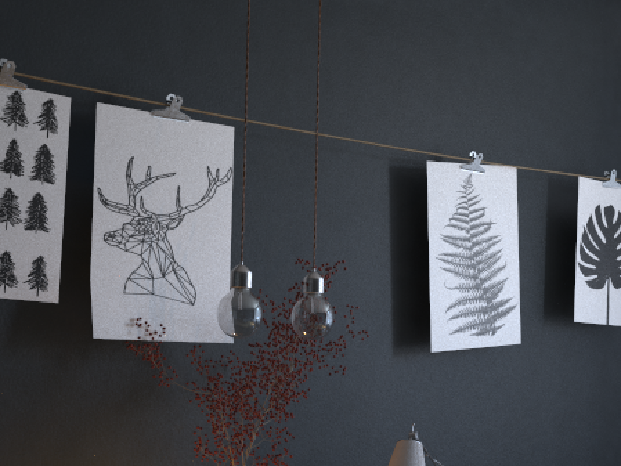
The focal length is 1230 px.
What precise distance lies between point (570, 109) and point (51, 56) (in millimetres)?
2252

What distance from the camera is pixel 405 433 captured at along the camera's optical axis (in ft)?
13.8

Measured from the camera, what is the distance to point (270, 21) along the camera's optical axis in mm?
3941

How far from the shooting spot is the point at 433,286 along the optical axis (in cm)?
420

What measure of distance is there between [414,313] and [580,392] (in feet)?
3.18

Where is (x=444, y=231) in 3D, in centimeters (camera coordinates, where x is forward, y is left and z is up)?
(425, -47, 0)

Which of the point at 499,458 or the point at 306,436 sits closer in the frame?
the point at 306,436

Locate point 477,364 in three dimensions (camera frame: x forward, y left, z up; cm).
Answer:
(445, -61, -48)

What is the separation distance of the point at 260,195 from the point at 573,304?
1579 mm

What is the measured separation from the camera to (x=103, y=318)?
133 inches

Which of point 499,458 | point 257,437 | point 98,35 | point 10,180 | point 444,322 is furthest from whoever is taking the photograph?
point 499,458

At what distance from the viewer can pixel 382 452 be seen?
13.6 ft

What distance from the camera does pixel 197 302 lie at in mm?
3584

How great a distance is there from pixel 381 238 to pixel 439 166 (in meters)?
0.33

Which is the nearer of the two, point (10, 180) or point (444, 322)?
point (10, 180)

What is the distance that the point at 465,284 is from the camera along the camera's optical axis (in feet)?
14.1

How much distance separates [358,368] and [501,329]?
62cm

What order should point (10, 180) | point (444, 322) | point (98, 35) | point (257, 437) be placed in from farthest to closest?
point (444, 322) > point (257, 437) > point (98, 35) > point (10, 180)

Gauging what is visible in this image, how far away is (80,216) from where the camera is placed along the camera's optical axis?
3.49 meters

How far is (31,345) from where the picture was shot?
133 inches

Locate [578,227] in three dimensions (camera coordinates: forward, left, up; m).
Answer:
(4.70, -1.04, 0.02)

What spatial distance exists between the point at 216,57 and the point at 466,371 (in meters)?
1.48

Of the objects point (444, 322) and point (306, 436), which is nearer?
point (306, 436)
